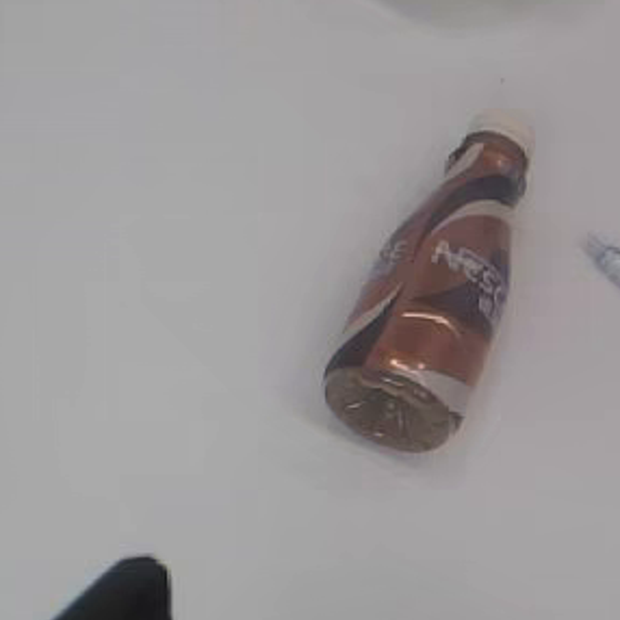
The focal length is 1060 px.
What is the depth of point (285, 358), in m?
0.457
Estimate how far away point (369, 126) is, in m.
0.523
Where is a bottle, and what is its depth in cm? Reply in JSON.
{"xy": [404, 369], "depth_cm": 39.8}
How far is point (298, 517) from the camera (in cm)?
42.6
